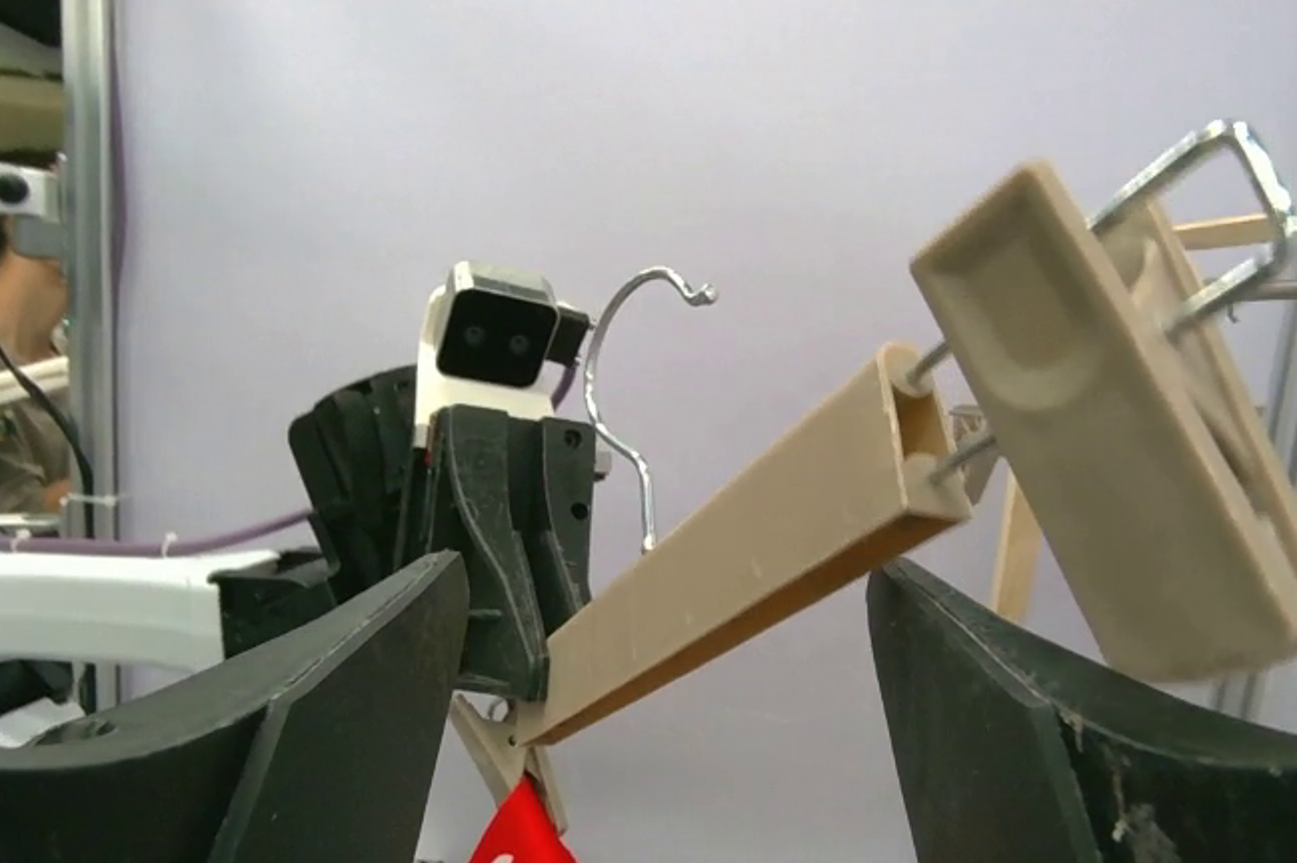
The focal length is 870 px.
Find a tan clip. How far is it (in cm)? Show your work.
Position in the image: (1164, 496)
Edges: (1006, 180), (1251, 670)
Size in the image = sqrt((1251 - 1006)^2 + (670 - 180)^2) = 548 px
Physical size ≈ 5.4 cm
Distance = focal length * physical size / size in the image = 870 * 5.4 / 548 = 8.6 cm
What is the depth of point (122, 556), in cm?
44.9
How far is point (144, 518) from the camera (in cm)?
73.3
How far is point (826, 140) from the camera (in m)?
0.714
